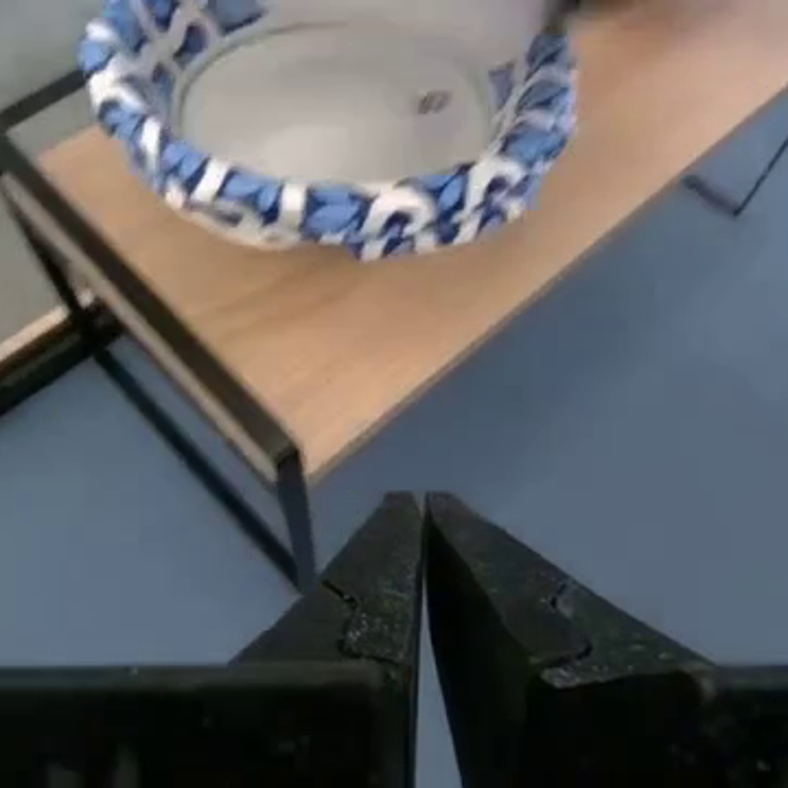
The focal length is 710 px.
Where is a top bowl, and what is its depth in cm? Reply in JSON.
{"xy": [316, 128], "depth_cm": 29.4}
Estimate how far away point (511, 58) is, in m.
0.288
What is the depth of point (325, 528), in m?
0.401
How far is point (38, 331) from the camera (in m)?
0.442
